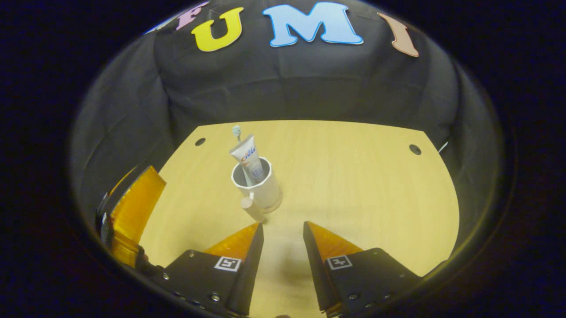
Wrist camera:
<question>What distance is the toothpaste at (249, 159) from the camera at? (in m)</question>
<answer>0.213 metres</answer>
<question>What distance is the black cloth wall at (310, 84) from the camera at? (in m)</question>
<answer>0.455 metres</answer>
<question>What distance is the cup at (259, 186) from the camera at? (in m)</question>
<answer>0.231 metres</answer>
